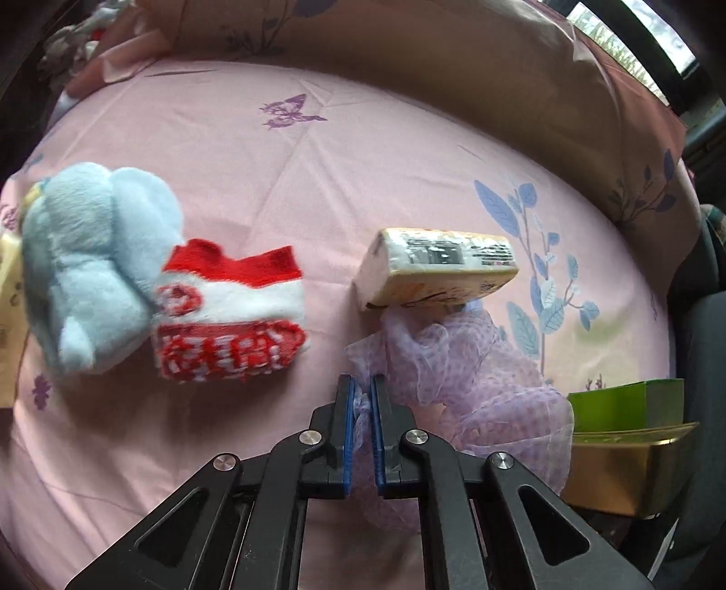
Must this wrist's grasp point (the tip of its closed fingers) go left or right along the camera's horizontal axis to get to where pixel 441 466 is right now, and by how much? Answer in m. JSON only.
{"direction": "right", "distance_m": 0.021}

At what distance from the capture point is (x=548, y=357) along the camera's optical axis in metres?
0.18

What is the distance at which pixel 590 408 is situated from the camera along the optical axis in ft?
0.45

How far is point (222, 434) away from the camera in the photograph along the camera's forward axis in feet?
0.39

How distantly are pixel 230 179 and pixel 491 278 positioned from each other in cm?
16.8

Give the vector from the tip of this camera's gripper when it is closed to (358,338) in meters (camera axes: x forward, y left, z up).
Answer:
(0.021, 0.002, 0.021)

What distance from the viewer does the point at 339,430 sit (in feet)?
0.28

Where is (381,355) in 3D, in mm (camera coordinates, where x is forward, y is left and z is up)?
(133, -10, -21)

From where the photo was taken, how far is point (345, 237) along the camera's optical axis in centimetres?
16.4

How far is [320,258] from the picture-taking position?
0.514ft

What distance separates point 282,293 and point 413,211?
113 millimetres

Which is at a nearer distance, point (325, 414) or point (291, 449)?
point (291, 449)

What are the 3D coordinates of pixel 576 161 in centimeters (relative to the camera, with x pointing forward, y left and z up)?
(25.5, -29.5, 20.3)

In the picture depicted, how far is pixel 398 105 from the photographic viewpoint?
8.66 inches

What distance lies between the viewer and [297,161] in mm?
172

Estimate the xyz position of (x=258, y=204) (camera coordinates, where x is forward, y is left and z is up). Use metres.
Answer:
(0.156, 0.063, 0.065)

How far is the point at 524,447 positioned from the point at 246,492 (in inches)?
4.16

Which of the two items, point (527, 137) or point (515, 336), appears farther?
point (527, 137)

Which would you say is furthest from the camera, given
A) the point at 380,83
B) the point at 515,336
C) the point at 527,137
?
the point at 527,137

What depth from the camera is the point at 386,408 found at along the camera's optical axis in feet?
0.32

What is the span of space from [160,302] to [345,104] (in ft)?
0.74

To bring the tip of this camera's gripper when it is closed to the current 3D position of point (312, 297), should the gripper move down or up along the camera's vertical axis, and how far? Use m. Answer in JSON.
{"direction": "up", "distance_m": 0.043}

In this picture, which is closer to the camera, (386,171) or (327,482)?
(327,482)

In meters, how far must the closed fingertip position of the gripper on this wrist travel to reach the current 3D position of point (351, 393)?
0.02

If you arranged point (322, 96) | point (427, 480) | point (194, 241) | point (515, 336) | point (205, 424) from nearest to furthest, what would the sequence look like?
point (427, 480)
point (194, 241)
point (205, 424)
point (515, 336)
point (322, 96)

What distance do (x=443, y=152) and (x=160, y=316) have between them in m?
0.24

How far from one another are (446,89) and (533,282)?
23.7 centimetres
